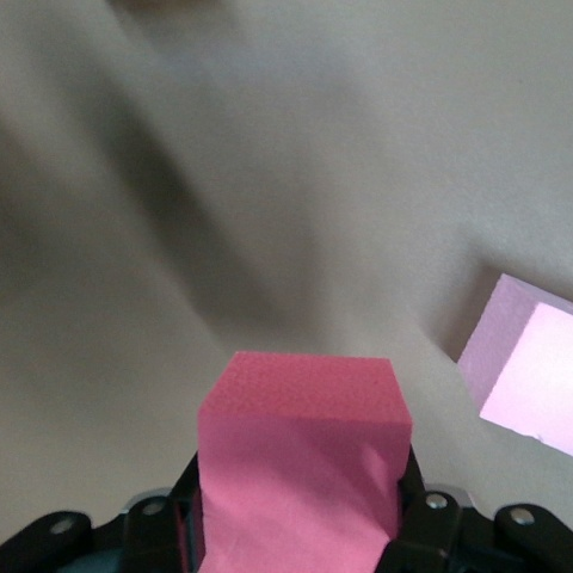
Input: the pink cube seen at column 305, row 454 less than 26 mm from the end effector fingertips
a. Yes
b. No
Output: b
